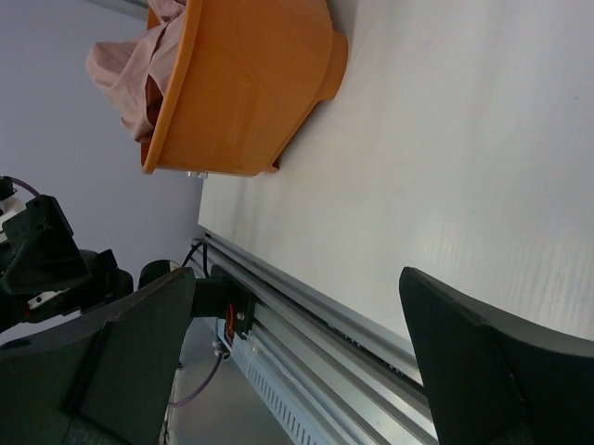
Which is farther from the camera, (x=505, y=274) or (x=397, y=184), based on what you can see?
(x=397, y=184)

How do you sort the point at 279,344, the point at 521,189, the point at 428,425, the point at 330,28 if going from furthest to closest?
the point at 279,344
the point at 330,28
the point at 428,425
the point at 521,189

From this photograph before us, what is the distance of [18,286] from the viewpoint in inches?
11.71

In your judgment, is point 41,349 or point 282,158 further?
point 282,158

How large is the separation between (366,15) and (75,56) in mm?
611

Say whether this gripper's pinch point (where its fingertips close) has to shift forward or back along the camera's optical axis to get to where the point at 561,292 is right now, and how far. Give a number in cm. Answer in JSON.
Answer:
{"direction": "forward", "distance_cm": 3.9}

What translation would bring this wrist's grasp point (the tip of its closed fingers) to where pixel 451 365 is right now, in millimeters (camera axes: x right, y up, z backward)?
(44, -20, 48)

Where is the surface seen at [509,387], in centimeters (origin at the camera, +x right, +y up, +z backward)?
(4.2, -3.3, -7.3)

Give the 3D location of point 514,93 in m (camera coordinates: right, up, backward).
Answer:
(0.130, 0.081, -0.219)

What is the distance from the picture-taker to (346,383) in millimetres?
328

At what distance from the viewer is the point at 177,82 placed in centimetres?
30.0

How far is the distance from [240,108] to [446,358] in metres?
0.305

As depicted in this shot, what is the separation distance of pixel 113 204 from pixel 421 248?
2.328ft

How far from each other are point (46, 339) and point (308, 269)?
33.6 cm

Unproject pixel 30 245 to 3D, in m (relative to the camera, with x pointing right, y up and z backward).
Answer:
(-0.251, -0.017, -0.333)

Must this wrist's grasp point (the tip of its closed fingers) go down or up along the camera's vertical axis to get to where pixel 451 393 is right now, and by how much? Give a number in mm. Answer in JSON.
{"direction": "down", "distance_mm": 27}

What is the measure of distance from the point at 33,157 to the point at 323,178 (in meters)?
0.617

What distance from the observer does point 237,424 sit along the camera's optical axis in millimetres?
541

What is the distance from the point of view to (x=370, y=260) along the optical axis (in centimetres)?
31.9

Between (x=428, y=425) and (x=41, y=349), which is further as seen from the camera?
(x=428, y=425)

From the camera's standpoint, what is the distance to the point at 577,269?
0.183 meters

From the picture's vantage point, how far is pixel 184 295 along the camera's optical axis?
136 millimetres

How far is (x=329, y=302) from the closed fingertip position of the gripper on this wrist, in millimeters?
242

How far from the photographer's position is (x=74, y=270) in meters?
0.357

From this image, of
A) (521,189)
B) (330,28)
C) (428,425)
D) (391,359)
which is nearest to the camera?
(521,189)

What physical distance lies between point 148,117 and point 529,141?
394 mm

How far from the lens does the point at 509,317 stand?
0.091m
